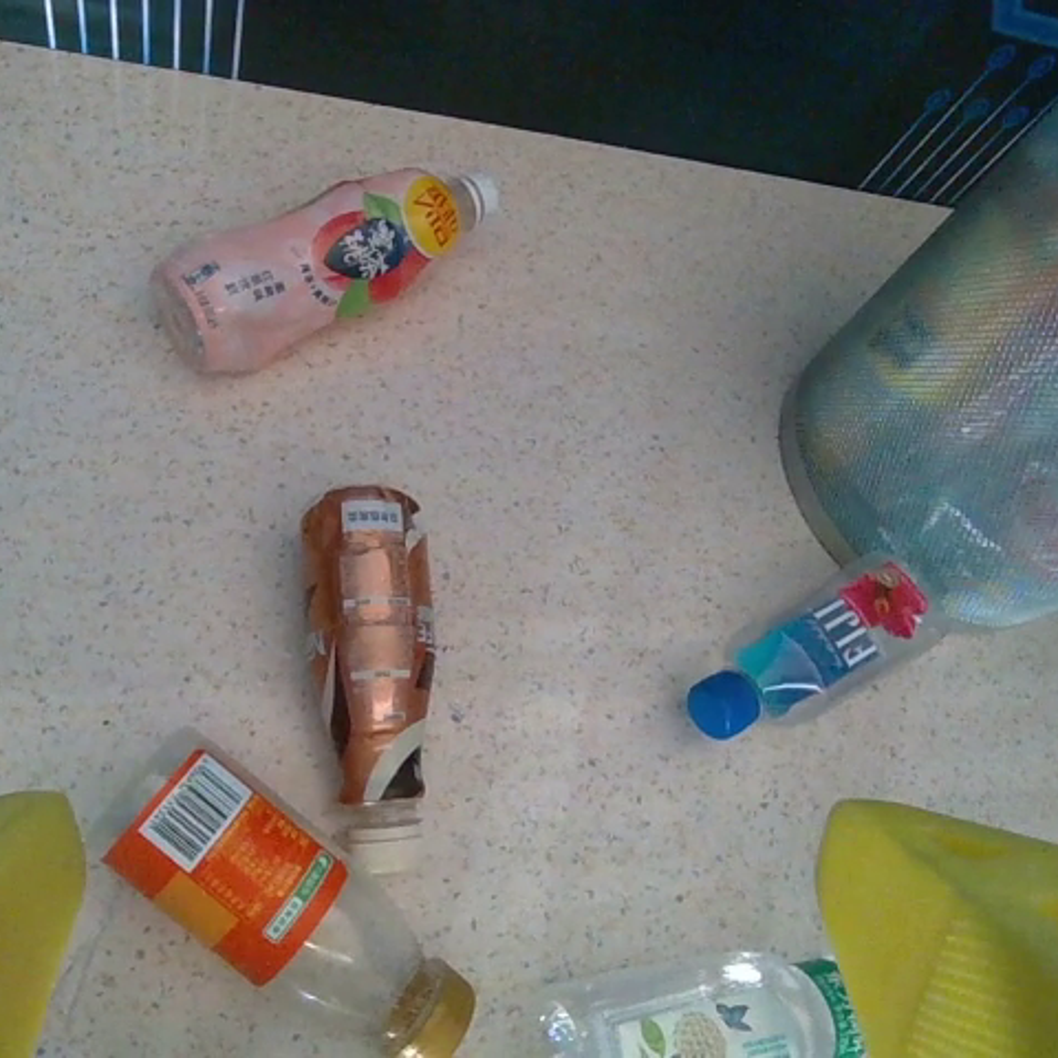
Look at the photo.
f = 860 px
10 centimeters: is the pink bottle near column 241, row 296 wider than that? No.
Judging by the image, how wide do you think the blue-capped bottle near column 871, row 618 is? roughly 4.8 centimeters
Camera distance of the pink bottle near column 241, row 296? Estimated at 42.1 centimeters.
